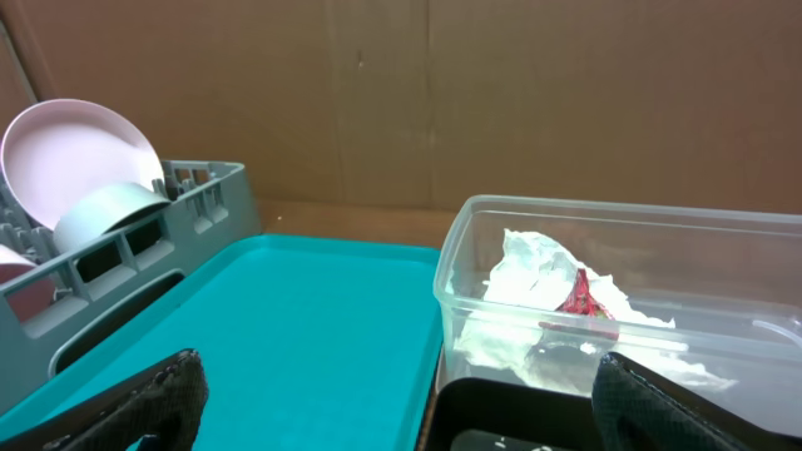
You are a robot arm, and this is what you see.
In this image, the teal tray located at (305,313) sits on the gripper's left.
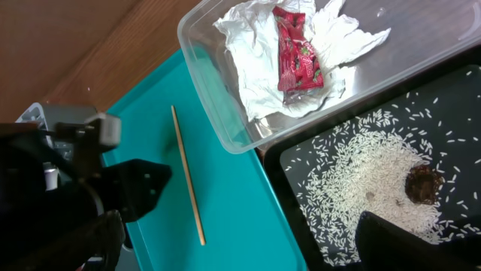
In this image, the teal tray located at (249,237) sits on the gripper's right.
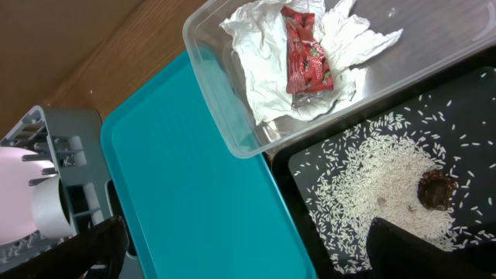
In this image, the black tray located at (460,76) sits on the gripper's right.
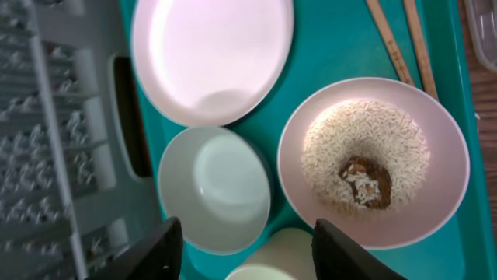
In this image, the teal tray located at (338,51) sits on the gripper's right.
